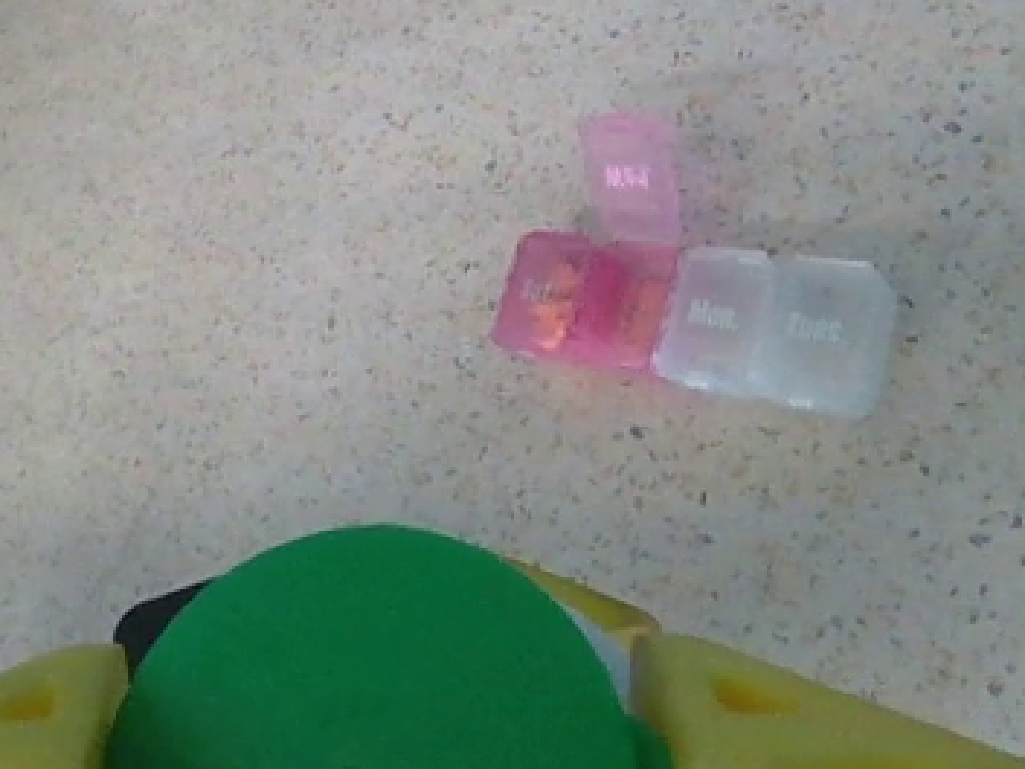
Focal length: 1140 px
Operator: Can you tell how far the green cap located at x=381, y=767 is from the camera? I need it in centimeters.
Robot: 7.7 centimeters
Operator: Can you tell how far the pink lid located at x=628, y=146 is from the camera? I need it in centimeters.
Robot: 32.8 centimeters
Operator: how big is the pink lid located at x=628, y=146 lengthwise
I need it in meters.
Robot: 0.038 meters
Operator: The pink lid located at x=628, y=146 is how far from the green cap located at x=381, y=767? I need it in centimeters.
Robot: 27.2 centimeters
